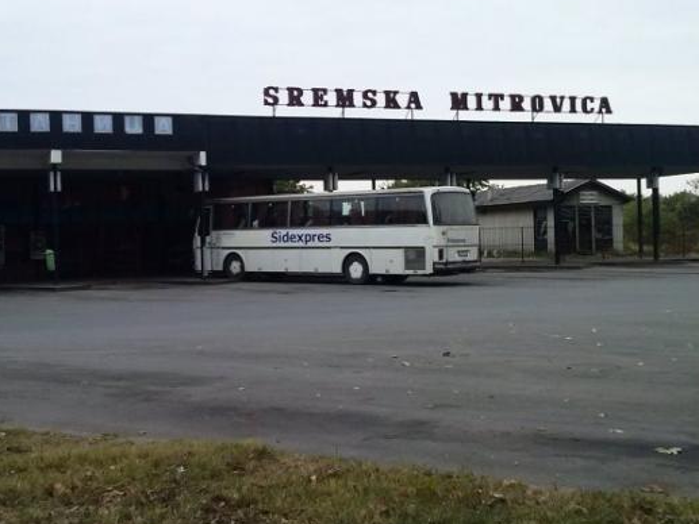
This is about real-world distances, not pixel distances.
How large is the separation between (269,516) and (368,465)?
1.23m

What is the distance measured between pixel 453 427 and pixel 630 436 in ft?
4.69

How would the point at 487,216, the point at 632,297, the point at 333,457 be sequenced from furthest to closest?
the point at 487,216 → the point at 632,297 → the point at 333,457

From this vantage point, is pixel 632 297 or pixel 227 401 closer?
pixel 227 401

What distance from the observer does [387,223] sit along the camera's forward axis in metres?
29.4

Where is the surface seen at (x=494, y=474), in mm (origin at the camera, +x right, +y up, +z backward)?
(993, -1466, -6322)

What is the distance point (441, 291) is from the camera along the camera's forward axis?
25.8 metres

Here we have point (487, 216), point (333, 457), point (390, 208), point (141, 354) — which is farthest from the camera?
point (487, 216)

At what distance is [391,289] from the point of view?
27.0 metres

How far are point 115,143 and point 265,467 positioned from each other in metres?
28.8

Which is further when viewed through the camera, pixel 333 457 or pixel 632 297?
pixel 632 297

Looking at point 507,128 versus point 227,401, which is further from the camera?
point 507,128

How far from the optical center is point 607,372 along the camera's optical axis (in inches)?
416

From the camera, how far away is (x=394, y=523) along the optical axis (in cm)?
499

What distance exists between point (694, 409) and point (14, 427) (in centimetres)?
619

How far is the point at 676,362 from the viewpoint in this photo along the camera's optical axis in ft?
36.7

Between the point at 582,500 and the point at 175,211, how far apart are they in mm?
36757

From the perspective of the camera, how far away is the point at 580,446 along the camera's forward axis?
714 cm

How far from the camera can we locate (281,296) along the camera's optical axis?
2489cm

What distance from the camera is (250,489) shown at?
5.64 meters

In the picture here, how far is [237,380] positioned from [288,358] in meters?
1.72

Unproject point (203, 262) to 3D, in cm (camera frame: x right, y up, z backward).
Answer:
(-570, -3, -3510)

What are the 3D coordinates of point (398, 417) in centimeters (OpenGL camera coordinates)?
(44, -141, -825)
